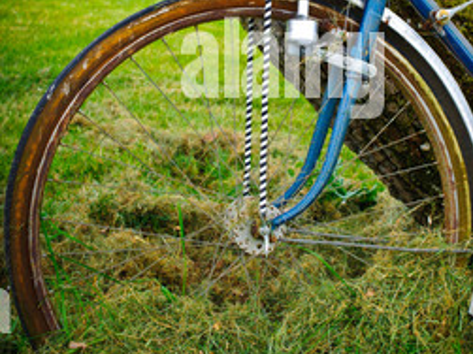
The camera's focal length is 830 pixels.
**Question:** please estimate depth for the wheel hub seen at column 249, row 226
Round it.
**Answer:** 1.2 m.

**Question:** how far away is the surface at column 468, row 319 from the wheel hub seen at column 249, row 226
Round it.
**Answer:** 0.4 m.

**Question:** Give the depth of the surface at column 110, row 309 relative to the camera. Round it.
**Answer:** 1.2 m.

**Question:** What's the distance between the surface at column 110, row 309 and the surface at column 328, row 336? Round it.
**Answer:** 0.3 m.

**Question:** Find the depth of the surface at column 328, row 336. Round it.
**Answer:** 1.2 m.

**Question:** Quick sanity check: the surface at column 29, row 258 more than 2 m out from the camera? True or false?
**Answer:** False.

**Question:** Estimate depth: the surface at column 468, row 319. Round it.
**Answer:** 1.3 m.

